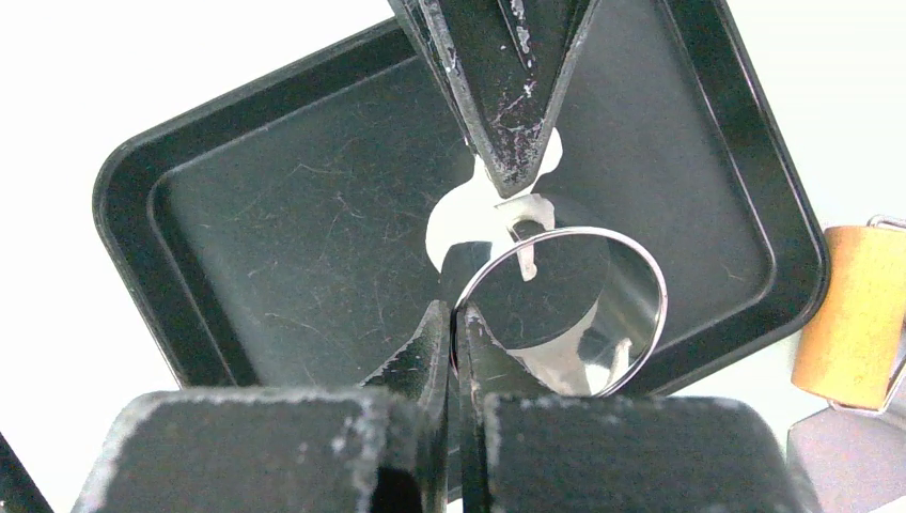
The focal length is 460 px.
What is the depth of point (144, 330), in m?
0.26
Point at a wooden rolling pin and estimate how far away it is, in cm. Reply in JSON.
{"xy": [850, 336], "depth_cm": 24.0}
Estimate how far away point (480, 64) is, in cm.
12.5
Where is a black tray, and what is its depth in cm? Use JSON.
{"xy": [265, 200], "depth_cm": 25.5}
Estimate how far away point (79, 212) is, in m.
0.25
